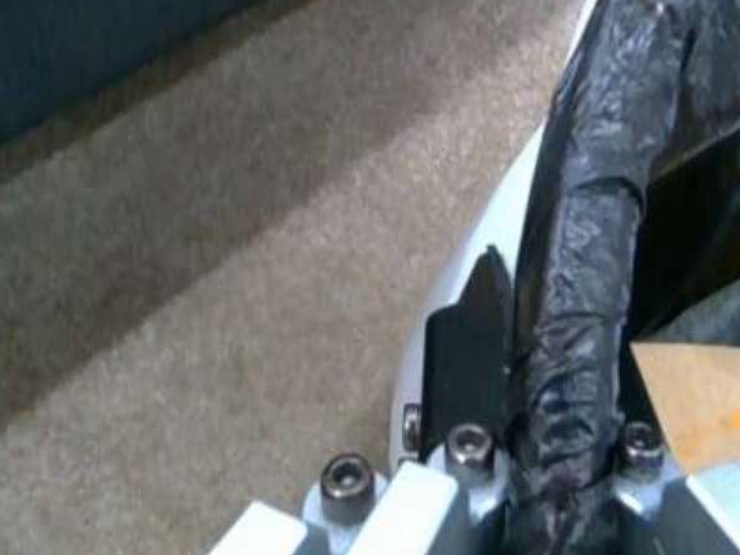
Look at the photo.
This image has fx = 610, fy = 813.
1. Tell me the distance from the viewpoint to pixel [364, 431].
The depth is 421 mm.
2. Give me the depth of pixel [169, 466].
It's 398 mm away.
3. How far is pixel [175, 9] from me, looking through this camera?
Roughly 267 mm from the viewpoint.
